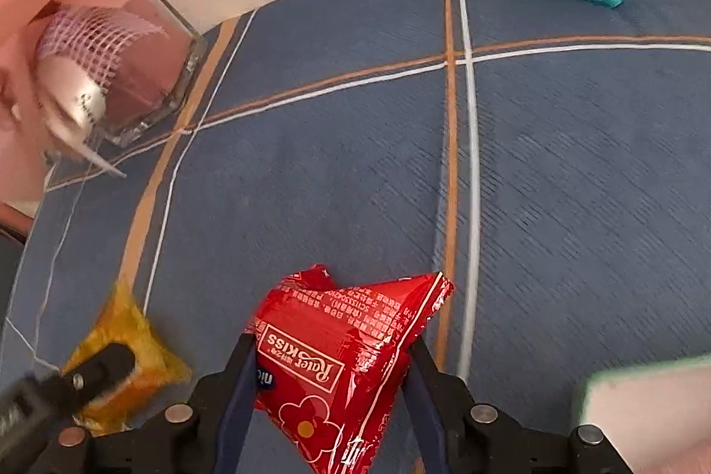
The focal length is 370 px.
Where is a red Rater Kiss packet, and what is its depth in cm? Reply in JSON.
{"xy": [338, 363], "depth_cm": 9.5}
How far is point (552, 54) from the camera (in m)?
0.14
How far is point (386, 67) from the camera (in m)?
0.19
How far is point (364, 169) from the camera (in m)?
0.17
